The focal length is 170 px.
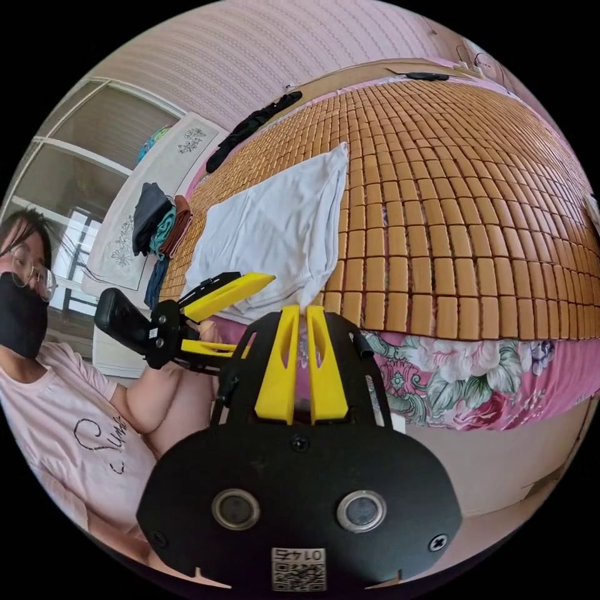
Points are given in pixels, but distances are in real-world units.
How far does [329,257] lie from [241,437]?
0.183 metres

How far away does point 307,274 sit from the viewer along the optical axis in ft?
0.641

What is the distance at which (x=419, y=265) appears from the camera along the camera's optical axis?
14.3 centimetres

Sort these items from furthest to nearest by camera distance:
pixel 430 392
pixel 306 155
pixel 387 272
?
pixel 306 155 > pixel 387 272 > pixel 430 392

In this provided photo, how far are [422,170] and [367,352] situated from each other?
238 mm

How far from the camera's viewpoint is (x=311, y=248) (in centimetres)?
20.2

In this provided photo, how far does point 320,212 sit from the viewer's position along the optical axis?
0.675ft

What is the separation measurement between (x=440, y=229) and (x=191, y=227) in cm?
80.8

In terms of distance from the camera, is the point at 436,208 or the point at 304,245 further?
the point at 304,245

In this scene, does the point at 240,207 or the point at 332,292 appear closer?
the point at 332,292

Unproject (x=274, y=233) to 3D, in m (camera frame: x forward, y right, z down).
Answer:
(0.263, -0.044, -0.116)

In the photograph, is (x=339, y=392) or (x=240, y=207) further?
(x=240, y=207)

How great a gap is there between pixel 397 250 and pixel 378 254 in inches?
0.81

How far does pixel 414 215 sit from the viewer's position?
150mm

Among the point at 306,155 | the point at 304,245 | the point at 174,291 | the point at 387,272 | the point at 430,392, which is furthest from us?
the point at 174,291

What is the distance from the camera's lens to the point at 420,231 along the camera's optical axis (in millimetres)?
145

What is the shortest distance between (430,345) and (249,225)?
0.348 m

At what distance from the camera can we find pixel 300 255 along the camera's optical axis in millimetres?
216

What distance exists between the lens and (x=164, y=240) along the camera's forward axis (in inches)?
23.09

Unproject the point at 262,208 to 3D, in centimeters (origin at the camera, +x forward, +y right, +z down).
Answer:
(30.6, -7.6, -19.1)

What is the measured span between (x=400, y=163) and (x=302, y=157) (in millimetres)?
231

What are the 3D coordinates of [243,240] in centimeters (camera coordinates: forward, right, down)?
(31.1, -11.2, -12.7)

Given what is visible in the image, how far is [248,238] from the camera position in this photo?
30.2 centimetres
